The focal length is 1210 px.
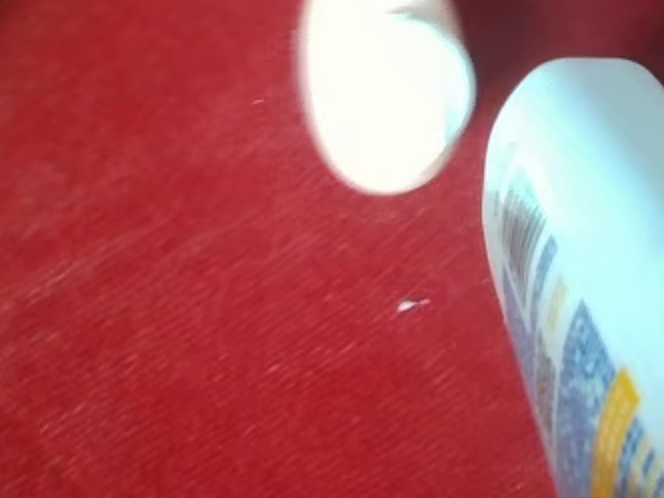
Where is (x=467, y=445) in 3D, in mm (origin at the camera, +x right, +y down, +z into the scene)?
(39, 56, 349)

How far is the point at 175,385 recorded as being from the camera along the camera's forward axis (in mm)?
339

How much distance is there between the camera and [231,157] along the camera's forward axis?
1.079 feet

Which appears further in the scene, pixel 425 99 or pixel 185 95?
pixel 185 95

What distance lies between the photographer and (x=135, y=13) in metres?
0.32

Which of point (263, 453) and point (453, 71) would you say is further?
point (263, 453)

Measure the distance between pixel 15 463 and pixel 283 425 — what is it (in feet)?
0.24

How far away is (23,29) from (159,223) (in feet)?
0.20

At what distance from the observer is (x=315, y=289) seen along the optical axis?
1.107 feet

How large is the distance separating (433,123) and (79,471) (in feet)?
0.54

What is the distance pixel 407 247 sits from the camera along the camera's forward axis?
0.34 meters

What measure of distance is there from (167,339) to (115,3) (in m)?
0.09

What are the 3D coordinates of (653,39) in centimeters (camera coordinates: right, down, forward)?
(8.7, -5.7, 32.8)

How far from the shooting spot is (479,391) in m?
0.35

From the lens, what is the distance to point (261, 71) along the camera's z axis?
325 mm

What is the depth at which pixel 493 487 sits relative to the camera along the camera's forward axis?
0.35 meters

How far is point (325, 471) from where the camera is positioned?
0.35m

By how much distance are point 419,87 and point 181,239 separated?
0.12 metres

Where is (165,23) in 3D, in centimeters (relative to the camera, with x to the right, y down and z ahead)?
(-4.4, -6.0, 32.1)

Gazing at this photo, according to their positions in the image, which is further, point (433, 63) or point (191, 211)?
point (191, 211)
